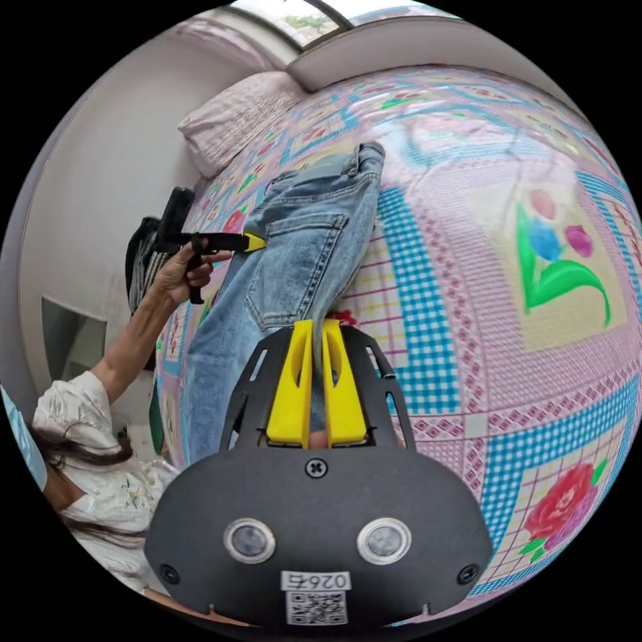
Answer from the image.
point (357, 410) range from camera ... 68 mm
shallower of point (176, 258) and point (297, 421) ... point (297, 421)
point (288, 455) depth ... 48 mm
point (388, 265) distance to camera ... 148 mm
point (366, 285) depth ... 154 mm
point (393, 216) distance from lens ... 154 mm
